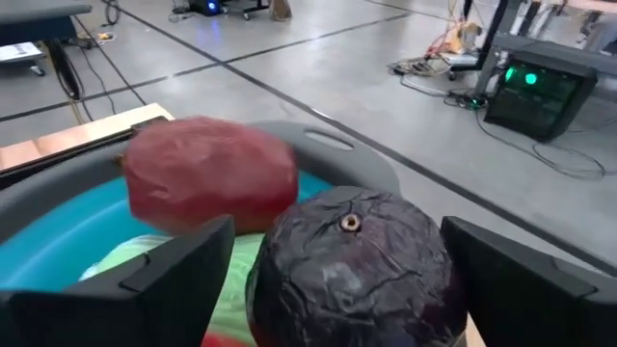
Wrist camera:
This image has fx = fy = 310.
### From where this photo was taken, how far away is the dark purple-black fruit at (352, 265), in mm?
I'd estimate 75 millimeters.

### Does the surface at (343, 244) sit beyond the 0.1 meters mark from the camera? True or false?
False

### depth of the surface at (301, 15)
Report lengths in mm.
Depth: 4320 millimeters.

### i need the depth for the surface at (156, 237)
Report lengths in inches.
It's roughly 6.1 inches from the lens.

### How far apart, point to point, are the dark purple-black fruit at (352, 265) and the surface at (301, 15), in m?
Just about 4.796 meters.

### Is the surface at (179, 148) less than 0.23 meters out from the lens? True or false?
True

